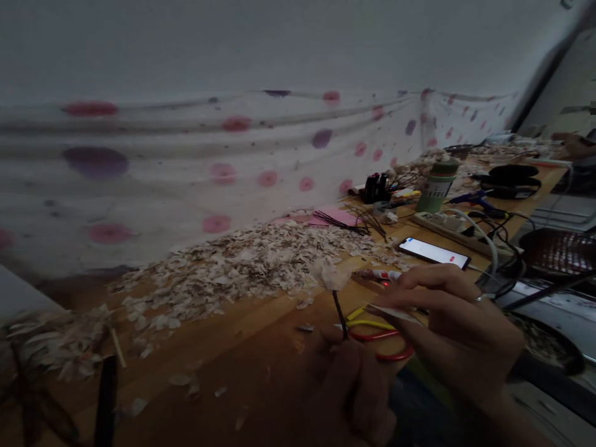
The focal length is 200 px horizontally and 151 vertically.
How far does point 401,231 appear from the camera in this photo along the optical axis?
62.4cm

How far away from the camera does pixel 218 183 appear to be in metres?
0.56

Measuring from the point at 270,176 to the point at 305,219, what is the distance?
230 millimetres

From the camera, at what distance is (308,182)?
771 mm

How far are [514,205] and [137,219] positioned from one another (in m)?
1.30

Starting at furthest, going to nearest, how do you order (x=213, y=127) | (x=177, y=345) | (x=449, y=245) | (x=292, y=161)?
(x=292, y=161) → (x=449, y=245) → (x=213, y=127) → (x=177, y=345)

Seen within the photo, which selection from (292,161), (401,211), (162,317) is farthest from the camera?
(401,211)

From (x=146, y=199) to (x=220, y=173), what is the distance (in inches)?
7.89

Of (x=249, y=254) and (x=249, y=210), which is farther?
(x=249, y=210)

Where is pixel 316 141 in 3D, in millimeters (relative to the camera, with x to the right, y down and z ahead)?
(66, -380, 689)

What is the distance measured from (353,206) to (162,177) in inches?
26.29

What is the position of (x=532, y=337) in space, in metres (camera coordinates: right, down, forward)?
(0.840, 0.543, 0.703)

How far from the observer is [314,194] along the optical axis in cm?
82.0

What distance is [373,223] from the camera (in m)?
0.69

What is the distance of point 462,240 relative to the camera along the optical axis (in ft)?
1.78

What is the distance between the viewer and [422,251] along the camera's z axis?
0.51 m

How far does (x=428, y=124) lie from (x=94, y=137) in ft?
4.48

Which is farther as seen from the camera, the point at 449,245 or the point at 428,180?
the point at 428,180

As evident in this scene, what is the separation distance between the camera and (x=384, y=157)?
1.00m

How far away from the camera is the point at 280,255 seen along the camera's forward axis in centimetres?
51.6

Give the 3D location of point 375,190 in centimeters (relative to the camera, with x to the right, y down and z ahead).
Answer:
(31.9, -17.9, 80.7)

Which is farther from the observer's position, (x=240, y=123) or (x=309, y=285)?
(x=240, y=123)

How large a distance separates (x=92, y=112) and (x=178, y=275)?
479mm
